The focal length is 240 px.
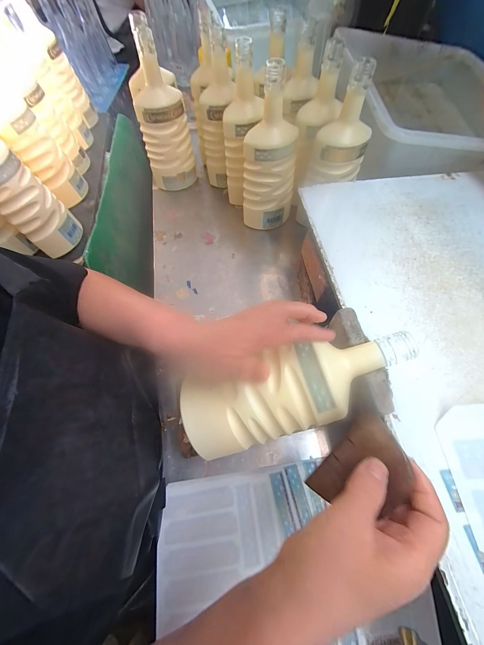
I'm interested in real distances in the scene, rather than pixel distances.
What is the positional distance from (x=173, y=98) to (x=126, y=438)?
593 millimetres

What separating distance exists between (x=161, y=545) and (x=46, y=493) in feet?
0.679

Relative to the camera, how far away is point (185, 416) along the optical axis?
0.850 feet

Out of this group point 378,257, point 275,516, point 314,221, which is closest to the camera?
point 275,516

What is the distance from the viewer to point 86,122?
0.665m

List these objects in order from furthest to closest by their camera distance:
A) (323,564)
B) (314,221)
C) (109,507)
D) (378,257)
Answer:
1. (314,221)
2. (378,257)
3. (109,507)
4. (323,564)

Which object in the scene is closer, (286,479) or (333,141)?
(286,479)

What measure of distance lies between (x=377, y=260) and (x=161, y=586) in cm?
51.2

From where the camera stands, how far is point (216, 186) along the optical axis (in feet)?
2.003

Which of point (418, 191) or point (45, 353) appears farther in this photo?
point (418, 191)

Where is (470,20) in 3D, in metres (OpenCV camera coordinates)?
(0.616, -0.810, 0.634)

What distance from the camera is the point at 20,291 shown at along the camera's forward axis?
0.229 m

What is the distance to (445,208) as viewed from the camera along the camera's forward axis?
0.402m

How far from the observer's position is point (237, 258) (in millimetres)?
514

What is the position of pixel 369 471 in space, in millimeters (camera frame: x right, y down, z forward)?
(98, 114, 177)

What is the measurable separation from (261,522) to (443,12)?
1301mm

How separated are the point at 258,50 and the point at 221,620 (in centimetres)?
124.1

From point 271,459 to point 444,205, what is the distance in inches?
20.11

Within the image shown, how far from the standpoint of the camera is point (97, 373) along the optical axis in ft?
0.837

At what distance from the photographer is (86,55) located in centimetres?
87.0

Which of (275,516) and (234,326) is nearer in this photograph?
(234,326)

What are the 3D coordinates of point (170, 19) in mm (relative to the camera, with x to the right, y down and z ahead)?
(-205, -879, 710)

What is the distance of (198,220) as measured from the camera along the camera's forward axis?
22.23 inches
